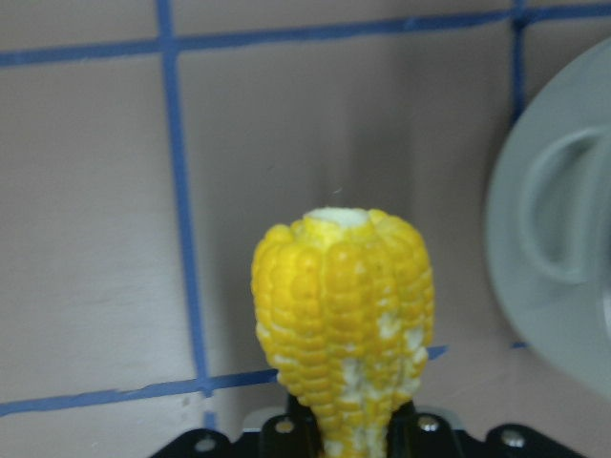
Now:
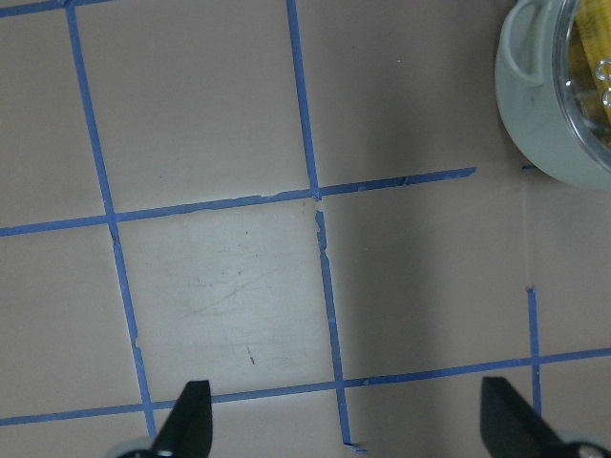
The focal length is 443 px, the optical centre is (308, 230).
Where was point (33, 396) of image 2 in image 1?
out of view
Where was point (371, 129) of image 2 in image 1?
hidden
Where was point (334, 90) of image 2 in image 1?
[238, 230]
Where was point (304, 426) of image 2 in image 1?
out of view
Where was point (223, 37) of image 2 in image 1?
[61, 147]
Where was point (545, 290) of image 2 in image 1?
out of view
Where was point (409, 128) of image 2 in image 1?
hidden
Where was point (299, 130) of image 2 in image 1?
[183, 288]
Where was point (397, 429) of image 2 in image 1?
out of view
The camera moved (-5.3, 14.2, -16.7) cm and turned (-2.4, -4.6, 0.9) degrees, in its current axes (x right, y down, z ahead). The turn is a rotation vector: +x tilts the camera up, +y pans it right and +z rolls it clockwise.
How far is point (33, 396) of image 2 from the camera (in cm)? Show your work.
Same point in image 1: out of view, so can't triangulate
Depth ≈ 54.6 cm
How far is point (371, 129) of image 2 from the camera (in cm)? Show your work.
Same point in image 1: hidden, so can't triangulate
Depth ≈ 49.4 cm
